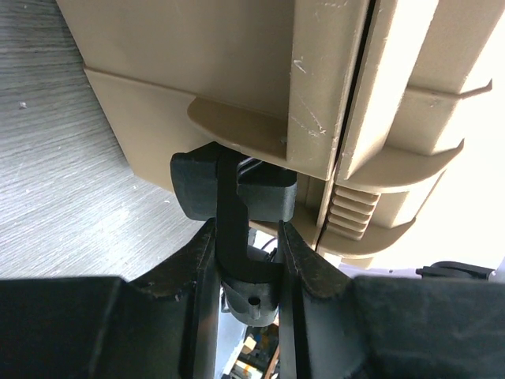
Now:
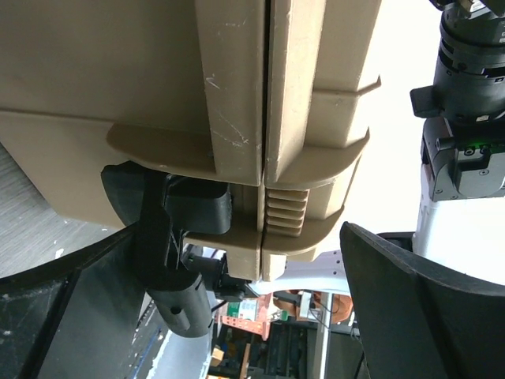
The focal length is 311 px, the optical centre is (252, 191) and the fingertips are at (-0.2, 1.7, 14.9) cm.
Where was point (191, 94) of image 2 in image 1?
[275, 75]
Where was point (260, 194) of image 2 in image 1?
[326, 189]
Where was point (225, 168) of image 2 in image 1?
[296, 156]
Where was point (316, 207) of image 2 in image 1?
[384, 214]
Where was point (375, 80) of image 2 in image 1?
[486, 84]
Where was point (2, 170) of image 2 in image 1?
[97, 128]
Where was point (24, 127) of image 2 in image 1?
[120, 92]
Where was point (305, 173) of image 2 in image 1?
[380, 175]
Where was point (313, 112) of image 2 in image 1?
[402, 111]
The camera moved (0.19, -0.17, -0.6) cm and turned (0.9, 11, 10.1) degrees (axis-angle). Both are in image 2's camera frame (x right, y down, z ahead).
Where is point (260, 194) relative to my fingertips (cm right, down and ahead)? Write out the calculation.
In image 1: (326, 189)
Lens distortion: small
With the camera's turn undone = (326, 189) rotated by (-0.9, -11, -10.1) degrees = (264, 186)
Disparity in y = 186 - 194 = -8 px, too small to triangulate
Depth by eye ≈ 16.9 cm
Right of the camera = (x - centre x) × depth / focal length = (260 - 252) × 16.9 / 311 = 0.4 cm
Down from the camera = (y - centre y) × depth / focal length = (194 - 191) × 16.9 / 311 = 0.2 cm
Offset = (right, down, depth) - fingertips = (0.4, 0.2, 16.9) - (-0.2, 1.7, 14.9) = (0.6, -1.5, 2.0) cm
Between the fingers? no
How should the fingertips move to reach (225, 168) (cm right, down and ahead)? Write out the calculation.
In image 1: (296, 156)
Lens distortion: small
With the camera's turn undone = (296, 156) rotated by (-0.9, -11, -10.1) degrees = (230, 159)
Disparity in y = 159 - 168 = -9 px, too small to triangulate
Depth by eye ≈ 14.2 cm
Right of the camera = (x - centre x) × depth / focal length = (225 - 252) × 14.2 / 311 = -1.2 cm
Down from the camera = (y - centre y) × depth / focal length = (168 - 191) × 14.2 / 311 = -1.1 cm
Offset = (right, down, depth) - fingertips = (-1.2, -1.1, 14.2) - (-0.2, 1.7, 14.9) = (-1.0, -2.8, -0.7) cm
Between the fingers? no
